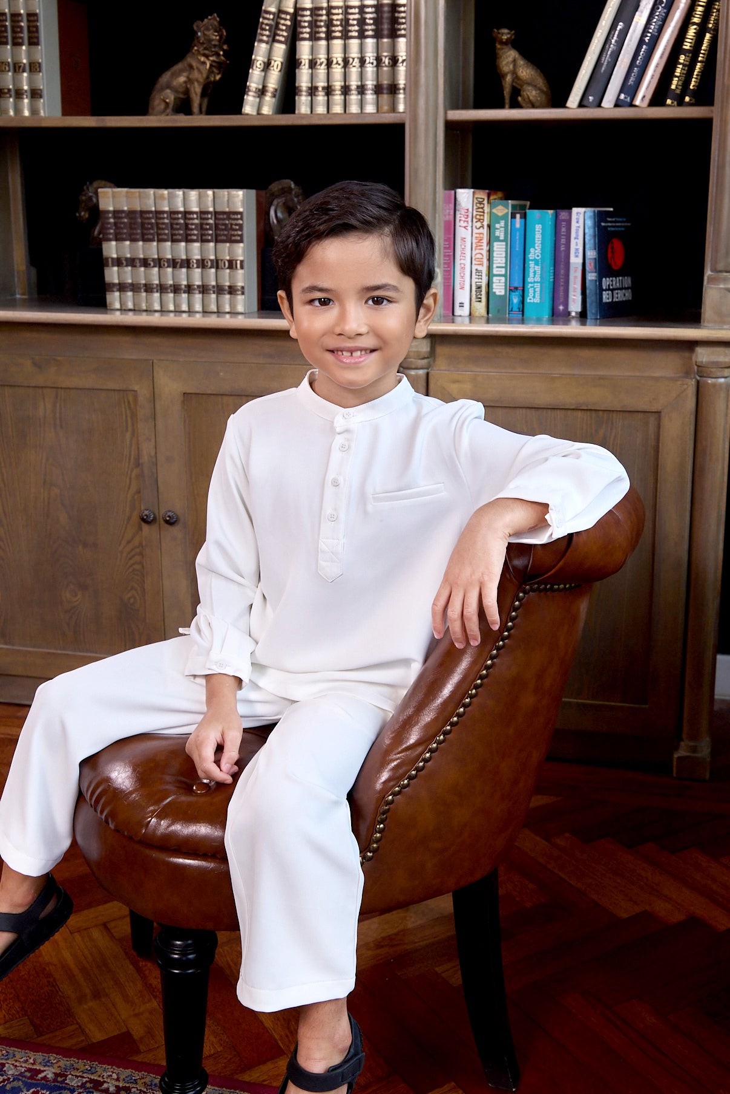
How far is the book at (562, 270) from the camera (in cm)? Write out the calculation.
Edges: (563, 209), (560, 316)
Actual size ≈ 20.7 cm
Size in pixels = √((563 - 560)² + (316 - 209)²) = 107 px
Focal length ≈ 1070 px
Distance from the camera = focal length × actual size / size in pixels = 1070 × 20.7 / 107 = 207.0 cm
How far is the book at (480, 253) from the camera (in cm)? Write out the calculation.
Edges: (481, 189), (479, 317)
Actual size ≈ 24.9 cm
Size in pixels = √((481 - 479)² + (317 - 189)²) = 128 px
Distance from the camera = focal length × actual size / size in pixels = 1070 × 24.9 / 128 = 208.1 cm
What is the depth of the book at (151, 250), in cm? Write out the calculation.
Edges: (146, 189), (154, 311)
Actual size ≈ 25.8 cm
Size in pixels = √((154 - 146)² + (311 - 189)²) = 122 px
Distance from the camera = focal length × actual size / size in pixels = 1070 × 25.8 / 122 = 226.3 cm
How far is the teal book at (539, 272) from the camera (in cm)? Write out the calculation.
Edges: (540, 209), (537, 319)
Actual size ≈ 21.3 cm
Size in pixels = √((540 - 537)² + (319 - 209)²) = 110 px
Distance from the camera = focal length × actual size / size in pixels = 1070 × 21.3 / 110 = 207.2 cm
